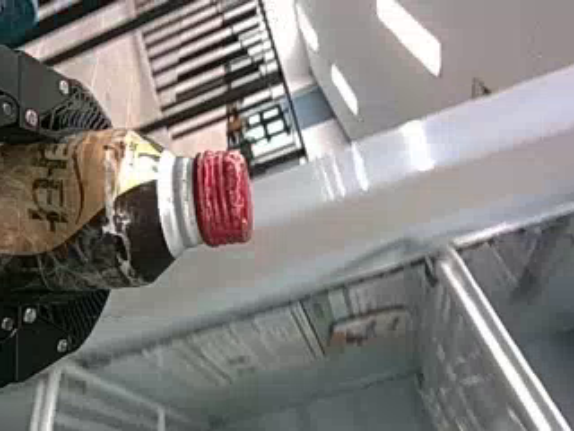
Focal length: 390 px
From the viewpoint of this photo, the red cap at x=221, y=182 is 5 inches away.
Seen from the camera, the bottle lies at a depth of 5 inches.
The 3D distance between the red cap at x=221, y=182 and the bottle at x=72, y=214 comes to 2 inches.
